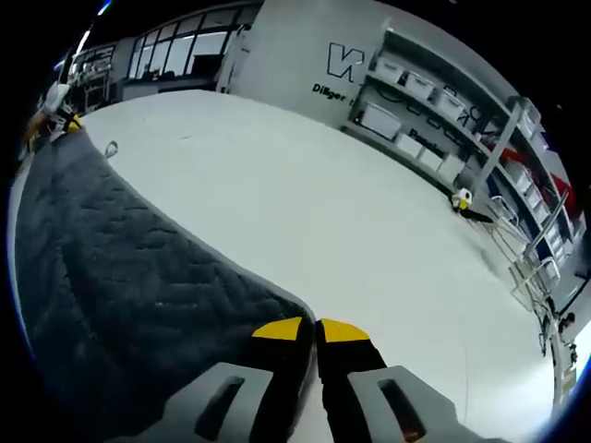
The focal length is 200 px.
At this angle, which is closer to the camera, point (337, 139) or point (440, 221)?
point (440, 221)

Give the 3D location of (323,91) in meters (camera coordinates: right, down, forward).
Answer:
(0.219, -1.685, 1.938)

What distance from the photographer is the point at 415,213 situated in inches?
13.63

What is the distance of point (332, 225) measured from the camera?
0.214 m

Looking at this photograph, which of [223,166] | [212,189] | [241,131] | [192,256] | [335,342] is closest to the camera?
[335,342]

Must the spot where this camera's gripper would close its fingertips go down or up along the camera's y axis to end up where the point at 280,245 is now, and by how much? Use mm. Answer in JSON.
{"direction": "up", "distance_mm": 42}

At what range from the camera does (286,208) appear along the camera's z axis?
0.684 feet

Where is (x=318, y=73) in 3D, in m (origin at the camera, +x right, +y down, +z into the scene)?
(0.151, -1.906, 1.806)

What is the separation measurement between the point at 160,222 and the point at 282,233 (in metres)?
0.111

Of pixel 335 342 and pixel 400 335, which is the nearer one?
pixel 335 342

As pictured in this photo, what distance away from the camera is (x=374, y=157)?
57.4cm

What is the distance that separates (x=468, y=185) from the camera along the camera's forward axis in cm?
163.4

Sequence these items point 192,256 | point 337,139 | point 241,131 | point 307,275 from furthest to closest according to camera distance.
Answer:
point 337,139, point 241,131, point 307,275, point 192,256

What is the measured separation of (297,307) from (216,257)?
0.222ft

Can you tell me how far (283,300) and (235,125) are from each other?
40.1 centimetres

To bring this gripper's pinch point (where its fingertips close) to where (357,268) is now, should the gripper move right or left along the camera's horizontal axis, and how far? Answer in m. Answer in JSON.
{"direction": "right", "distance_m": 0.038}

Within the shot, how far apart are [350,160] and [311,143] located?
10.0 cm

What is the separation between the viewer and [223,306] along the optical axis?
105 millimetres

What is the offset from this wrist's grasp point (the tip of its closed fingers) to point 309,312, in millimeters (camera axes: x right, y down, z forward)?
(-8, 1, -3)

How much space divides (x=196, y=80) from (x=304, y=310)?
106.00 inches

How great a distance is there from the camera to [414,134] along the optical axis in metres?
1.862

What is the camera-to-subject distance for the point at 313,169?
31.3 cm

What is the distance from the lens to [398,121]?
157.6 cm

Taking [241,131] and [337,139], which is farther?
[337,139]

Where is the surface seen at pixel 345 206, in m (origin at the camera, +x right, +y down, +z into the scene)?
(0.054, -0.032, 0.258)

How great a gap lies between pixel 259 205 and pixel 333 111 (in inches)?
93.03

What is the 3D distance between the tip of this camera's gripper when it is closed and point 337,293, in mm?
26
